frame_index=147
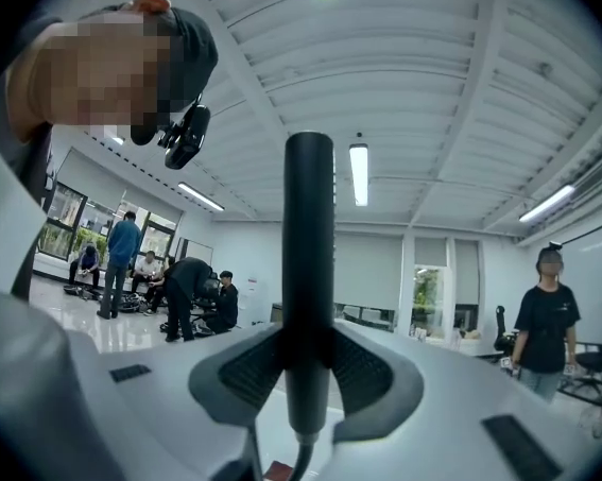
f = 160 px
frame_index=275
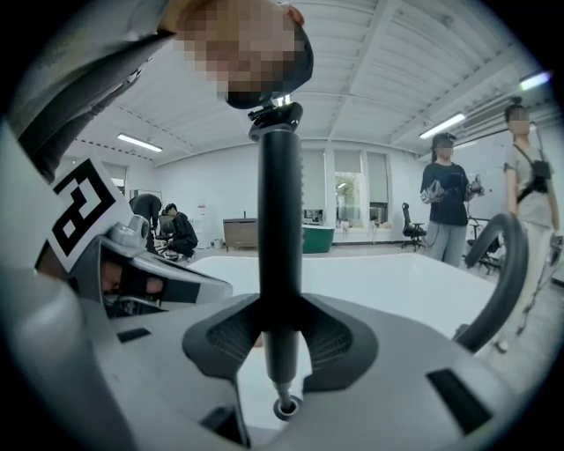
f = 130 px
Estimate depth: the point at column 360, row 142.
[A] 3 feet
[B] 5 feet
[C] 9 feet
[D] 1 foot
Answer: C
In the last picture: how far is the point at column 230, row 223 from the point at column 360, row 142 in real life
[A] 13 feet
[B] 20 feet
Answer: A
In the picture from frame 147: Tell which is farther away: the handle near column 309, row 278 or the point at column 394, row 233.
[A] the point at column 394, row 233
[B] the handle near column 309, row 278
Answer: A
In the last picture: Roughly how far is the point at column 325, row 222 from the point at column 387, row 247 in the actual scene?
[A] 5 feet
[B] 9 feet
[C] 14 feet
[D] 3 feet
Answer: A
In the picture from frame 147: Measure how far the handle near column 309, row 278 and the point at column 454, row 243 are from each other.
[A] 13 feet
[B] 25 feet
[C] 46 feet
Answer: A
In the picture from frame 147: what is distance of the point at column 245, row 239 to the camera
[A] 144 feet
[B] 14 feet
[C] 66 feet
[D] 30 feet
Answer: B
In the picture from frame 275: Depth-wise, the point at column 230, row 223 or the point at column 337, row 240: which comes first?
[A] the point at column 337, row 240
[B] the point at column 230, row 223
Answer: B
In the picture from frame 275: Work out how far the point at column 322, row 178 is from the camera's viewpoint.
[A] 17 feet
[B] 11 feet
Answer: B
